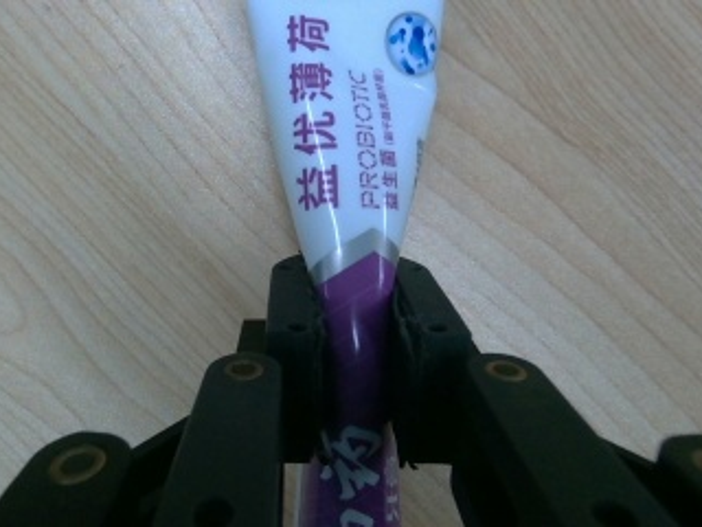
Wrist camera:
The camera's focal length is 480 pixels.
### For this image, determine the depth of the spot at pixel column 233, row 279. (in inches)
4.6 in

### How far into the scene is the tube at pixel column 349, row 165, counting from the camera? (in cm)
8.6 cm

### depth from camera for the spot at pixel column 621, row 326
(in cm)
12.7 cm

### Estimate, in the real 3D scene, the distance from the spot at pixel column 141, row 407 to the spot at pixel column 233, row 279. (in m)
0.039 m

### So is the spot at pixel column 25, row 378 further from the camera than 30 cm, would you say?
no

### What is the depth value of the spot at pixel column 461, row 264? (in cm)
12.2 cm

